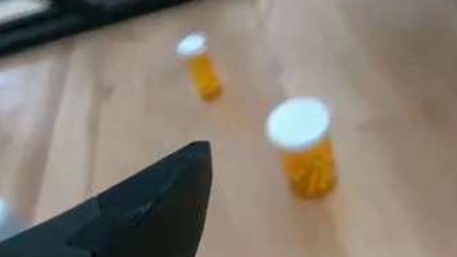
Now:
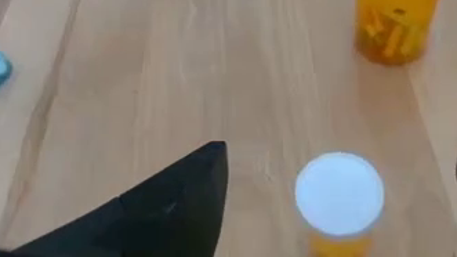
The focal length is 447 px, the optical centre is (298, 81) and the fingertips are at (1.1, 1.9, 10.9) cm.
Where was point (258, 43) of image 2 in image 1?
[222, 197]
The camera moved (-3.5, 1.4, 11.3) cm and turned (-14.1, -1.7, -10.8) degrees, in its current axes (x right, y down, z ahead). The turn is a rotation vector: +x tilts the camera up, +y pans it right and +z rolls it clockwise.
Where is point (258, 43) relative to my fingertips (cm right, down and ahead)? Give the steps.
In image 1: (222, 197)
Lens distortion: small
With the camera's turn undone = (222, 197) rotated by (14.1, 1.7, 10.8) degrees = (228, 70)
Parallax in x = 228 - 258 = -30 px
Pixels from centre = 228 - 298 = -70 px
Depth = (focal length × move right - pixels from centre × move ahead) / parallax = (447 × (-3.5) - (-70) × 11.3) / (-30) = (-1564.5 - (-791)) / (-30) = -773.5 / (-30) = 25.8 cm
Right of the camera = (x - centre x) × depth / focal length = (258 - 298) × 25.8 / 447 = -2.3 cm
Down from the camera = (y - centre y) × depth / focal length = (43 - 81) × 25.8 / 447 = -2.2 cm
Offset = (right, down, depth) - fingertips = (-2.3, -2.2, 25.8) - (1.1, 1.9, 10.9) = (-3.4, -4.1, 14.9) cm
Between the fingers? no
